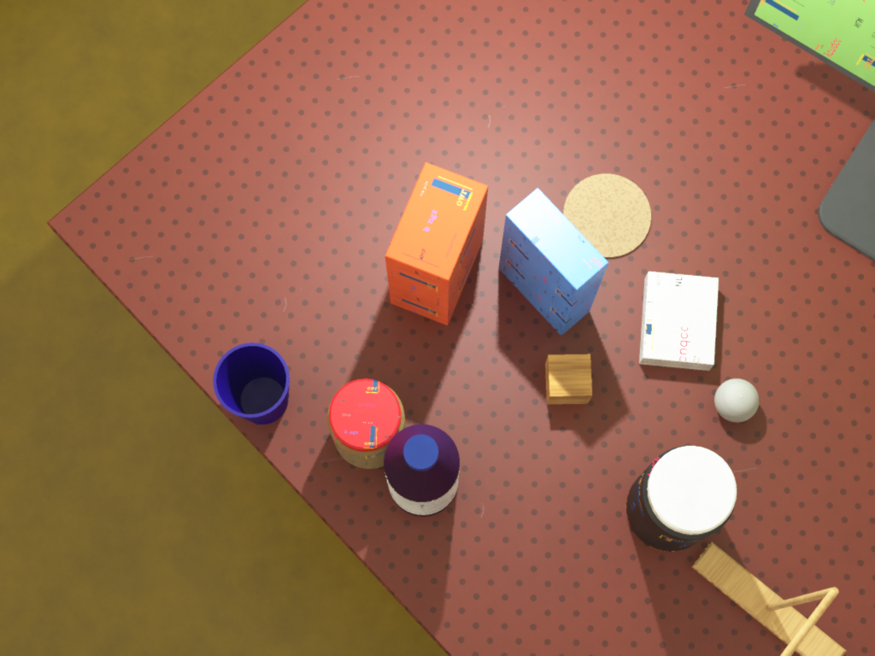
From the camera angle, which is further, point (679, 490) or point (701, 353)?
point (701, 353)

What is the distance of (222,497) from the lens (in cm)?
218.4

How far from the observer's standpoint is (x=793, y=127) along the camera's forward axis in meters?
1.512

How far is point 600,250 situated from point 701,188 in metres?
0.127

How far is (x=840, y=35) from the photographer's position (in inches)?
51.56

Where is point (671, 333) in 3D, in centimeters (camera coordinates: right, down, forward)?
(23.0, 0.5, 142.9)

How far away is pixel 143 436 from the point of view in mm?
2207

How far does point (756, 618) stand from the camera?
4.538 ft

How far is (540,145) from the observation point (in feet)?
4.945

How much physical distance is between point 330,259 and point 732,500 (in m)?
0.477

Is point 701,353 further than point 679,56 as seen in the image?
No

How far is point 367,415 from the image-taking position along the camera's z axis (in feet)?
4.367

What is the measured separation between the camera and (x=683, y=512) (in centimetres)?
126.9

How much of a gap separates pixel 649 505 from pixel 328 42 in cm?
60.5

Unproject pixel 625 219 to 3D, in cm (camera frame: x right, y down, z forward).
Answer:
(19.3, -11.1, 148.3)

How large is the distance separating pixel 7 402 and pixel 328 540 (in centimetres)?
53.8

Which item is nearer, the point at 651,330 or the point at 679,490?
the point at 679,490
